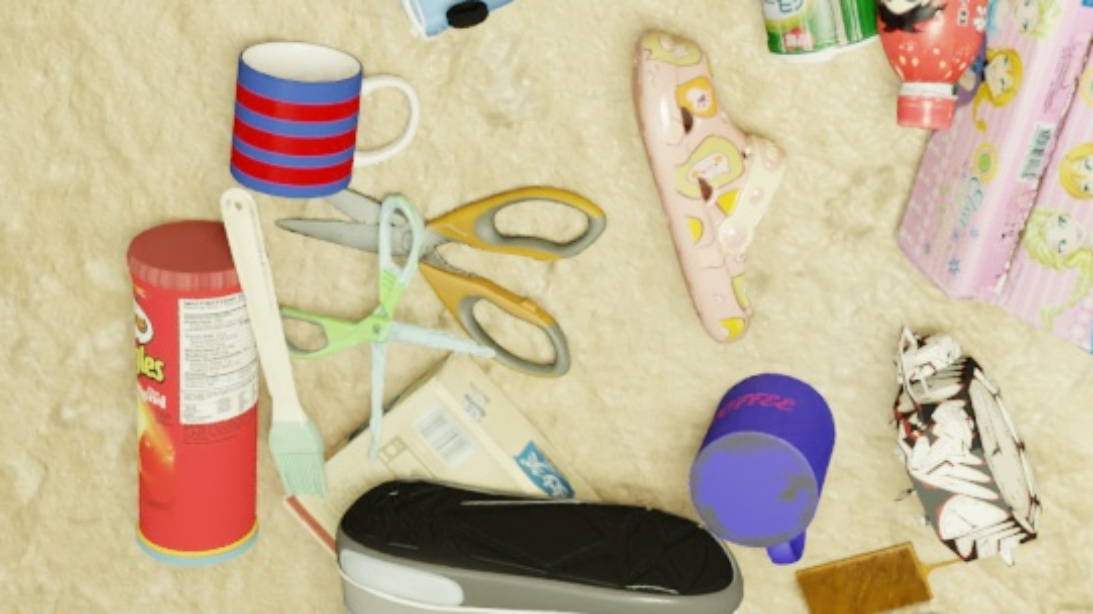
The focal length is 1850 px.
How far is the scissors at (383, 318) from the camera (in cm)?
117.6
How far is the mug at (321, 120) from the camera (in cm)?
114.7
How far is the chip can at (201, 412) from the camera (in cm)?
121.5
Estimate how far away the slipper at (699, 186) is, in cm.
110.4
